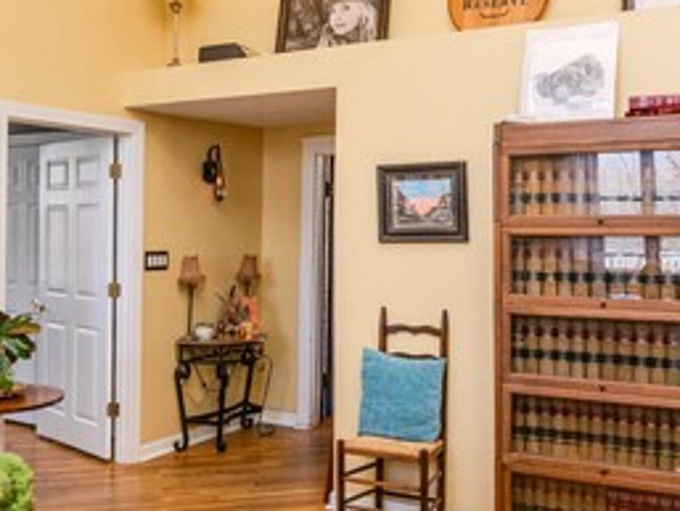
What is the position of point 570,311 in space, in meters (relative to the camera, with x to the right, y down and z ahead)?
(0.97, 0.22, 3.90)

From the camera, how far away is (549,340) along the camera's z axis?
3986 millimetres

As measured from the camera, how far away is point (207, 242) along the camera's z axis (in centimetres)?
616

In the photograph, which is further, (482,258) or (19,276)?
(19,276)

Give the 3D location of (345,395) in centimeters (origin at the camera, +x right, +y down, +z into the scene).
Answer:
(2, 70, 475)

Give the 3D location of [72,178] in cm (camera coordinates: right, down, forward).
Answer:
(-176, -51, 583)

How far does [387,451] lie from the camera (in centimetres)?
433

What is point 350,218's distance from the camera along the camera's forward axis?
15.4 ft

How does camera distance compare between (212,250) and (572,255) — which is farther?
(212,250)

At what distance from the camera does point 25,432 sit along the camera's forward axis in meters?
6.33

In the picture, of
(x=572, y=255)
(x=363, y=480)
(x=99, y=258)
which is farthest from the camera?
(x=99, y=258)

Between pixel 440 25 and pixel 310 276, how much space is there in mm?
2236

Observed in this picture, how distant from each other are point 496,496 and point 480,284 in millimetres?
943

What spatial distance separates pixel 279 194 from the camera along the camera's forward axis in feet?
21.8

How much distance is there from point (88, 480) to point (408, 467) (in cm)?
192

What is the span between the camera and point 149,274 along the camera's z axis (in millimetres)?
5694

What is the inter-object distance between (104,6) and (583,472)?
367cm

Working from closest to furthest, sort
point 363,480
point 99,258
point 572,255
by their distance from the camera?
point 572,255, point 363,480, point 99,258

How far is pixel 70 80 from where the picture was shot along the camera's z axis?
5039mm

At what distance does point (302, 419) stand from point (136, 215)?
1988mm

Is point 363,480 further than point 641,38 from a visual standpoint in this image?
Yes

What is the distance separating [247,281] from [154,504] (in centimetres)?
191

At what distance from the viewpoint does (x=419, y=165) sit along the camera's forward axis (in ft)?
14.5
